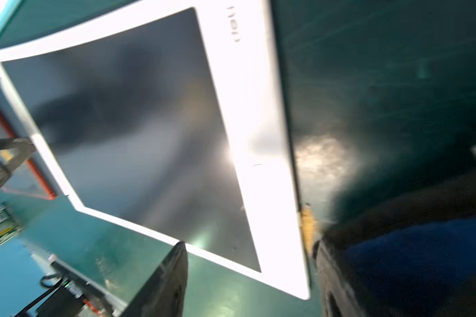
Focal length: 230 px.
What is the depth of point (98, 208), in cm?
23.0
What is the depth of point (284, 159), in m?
0.101
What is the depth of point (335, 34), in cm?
7.3
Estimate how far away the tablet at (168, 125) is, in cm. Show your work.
True size ~ 16.0 cm
Opposite edges: (123, 7), (222, 265)
Size in the image = sqrt((222 - 123)**2 + (265 - 7)**2) = 276 px
Depth = focal length * true size / size in the image = 230 * 16.0 / 276 = 13.3 cm
